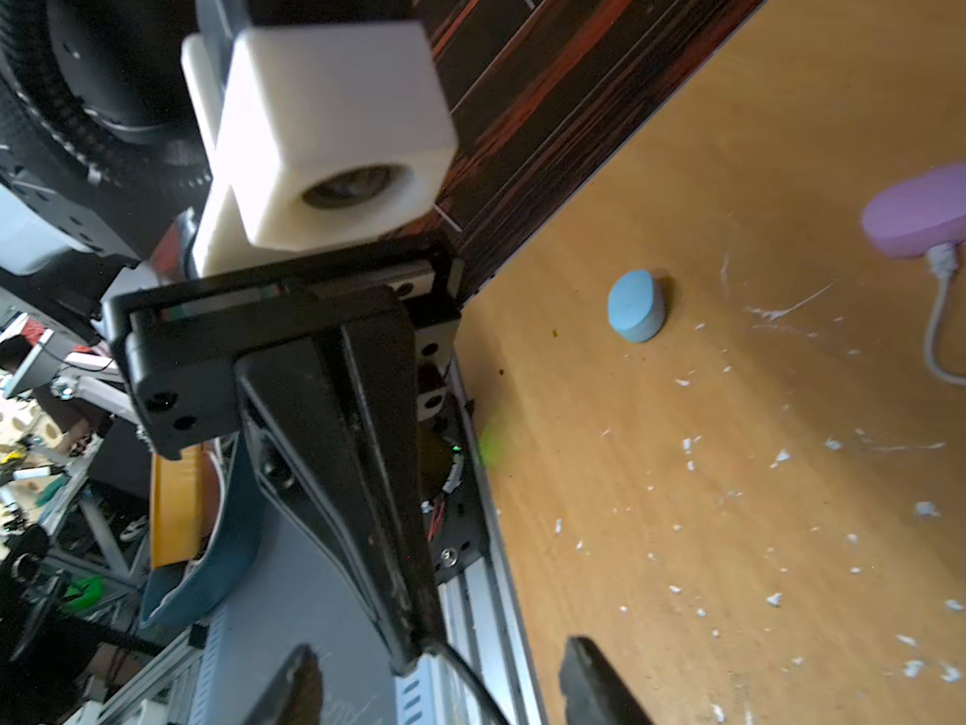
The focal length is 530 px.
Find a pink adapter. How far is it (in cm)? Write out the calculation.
Location: (946, 205)
Edges: (925, 174), (947, 243)
Span in pixels = √((947 - 925)² + (243 - 174)²) = 72 px
True span ≈ 4.1 cm
Distance from the camera = focal length × true span / span in pixels = 530 × 4.1 / 72 = 30.2 cm
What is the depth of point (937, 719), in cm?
21.4
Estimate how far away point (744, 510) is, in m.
0.309
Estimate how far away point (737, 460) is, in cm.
32.7
